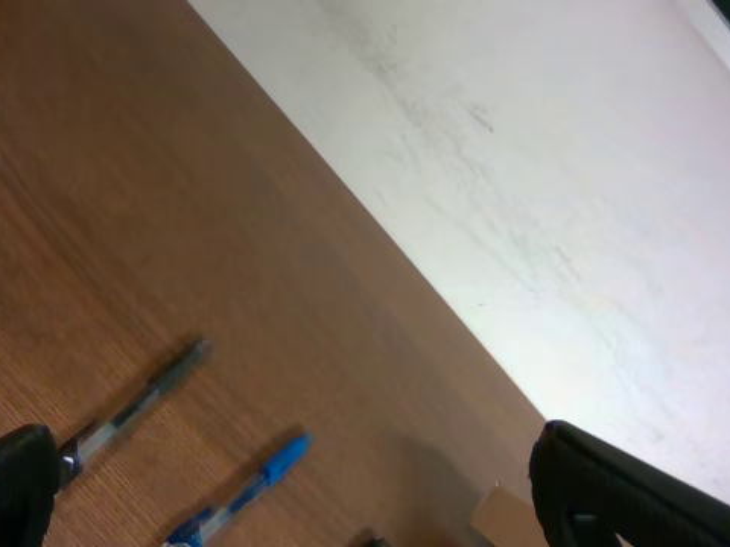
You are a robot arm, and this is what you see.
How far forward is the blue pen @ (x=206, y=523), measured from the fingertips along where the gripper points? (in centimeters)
Approximately 9.1 cm
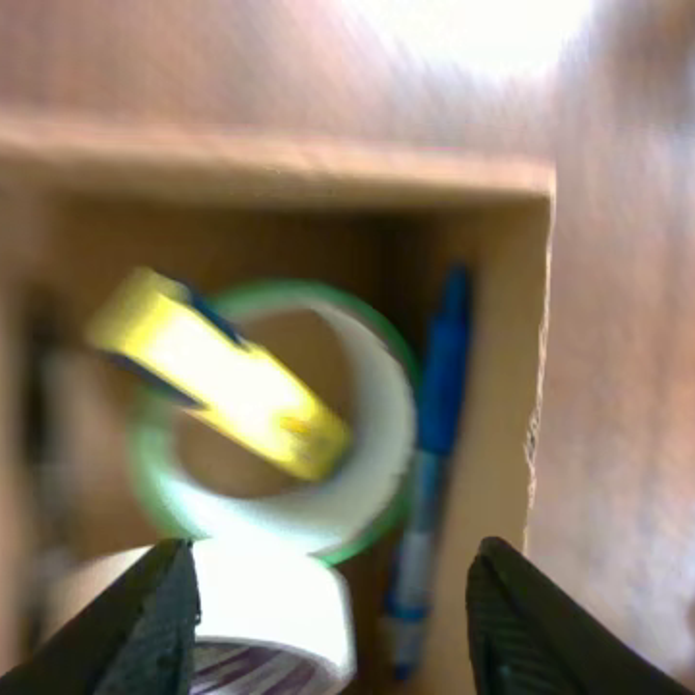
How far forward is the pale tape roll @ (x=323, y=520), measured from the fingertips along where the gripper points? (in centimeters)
Approximately 9.4 cm
